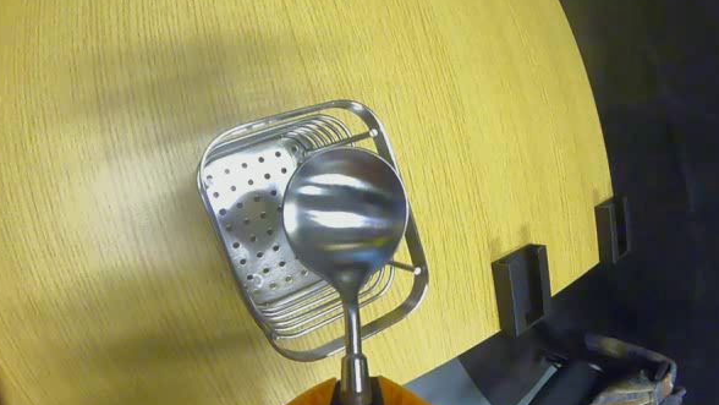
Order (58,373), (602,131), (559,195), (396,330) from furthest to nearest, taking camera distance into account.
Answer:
(602,131) > (559,195) > (396,330) > (58,373)

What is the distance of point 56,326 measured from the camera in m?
0.18

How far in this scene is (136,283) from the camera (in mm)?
209

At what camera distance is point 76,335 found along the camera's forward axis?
0.613ft

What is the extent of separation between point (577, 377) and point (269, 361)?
1.16m

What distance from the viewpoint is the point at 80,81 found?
7.54 inches

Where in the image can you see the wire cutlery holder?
(256, 224)

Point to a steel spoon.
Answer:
(345,214)

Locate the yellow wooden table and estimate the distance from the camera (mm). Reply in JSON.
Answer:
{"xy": [158, 16], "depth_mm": 212}

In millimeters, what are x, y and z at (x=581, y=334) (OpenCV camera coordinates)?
(855, 575, 1260)

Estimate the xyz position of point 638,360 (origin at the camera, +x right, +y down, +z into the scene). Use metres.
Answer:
(0.880, 0.559, 0.904)

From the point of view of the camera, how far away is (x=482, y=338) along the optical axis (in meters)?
0.32

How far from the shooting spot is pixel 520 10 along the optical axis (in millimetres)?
367

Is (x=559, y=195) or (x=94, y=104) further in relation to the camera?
(x=559, y=195)

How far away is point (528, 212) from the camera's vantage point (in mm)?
354

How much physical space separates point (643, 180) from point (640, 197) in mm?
49

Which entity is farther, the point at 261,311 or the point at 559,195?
the point at 559,195

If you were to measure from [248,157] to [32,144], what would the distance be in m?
0.15

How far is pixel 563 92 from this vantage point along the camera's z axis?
1.291ft

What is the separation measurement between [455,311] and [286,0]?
1.023ft
